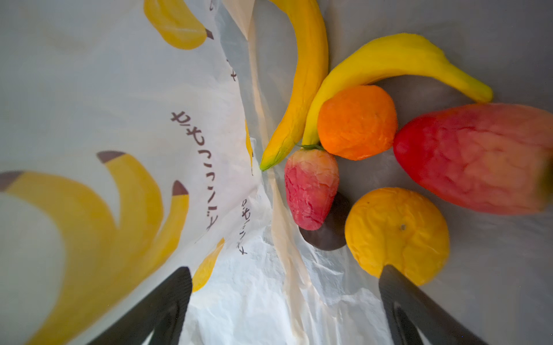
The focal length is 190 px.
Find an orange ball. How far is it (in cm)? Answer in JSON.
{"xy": [356, 122], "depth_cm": 13.5}
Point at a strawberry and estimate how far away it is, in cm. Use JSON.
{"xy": [311, 188], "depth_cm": 16.5}
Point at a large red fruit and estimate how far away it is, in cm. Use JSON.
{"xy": [475, 158], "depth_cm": 9.2}
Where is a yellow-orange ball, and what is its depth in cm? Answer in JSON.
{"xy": [395, 230], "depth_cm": 13.5}
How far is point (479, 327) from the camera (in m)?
0.149
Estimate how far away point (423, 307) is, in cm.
6.6
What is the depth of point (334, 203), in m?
0.191
